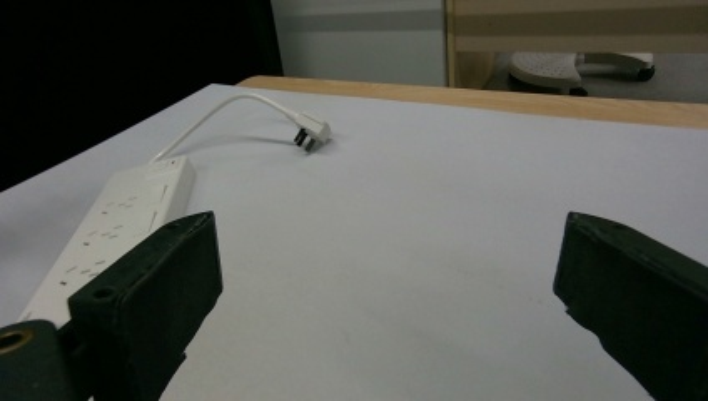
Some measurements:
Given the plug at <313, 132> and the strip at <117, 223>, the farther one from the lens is the plug.
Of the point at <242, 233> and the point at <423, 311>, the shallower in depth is the point at <423, 311>.
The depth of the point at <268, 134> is 465 millimeters.
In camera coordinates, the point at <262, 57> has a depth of 1474 millimeters.
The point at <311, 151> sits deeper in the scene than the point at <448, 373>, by 219 millimeters.
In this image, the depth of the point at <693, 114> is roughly 365 millimeters.
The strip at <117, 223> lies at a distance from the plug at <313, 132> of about 204 millimeters.
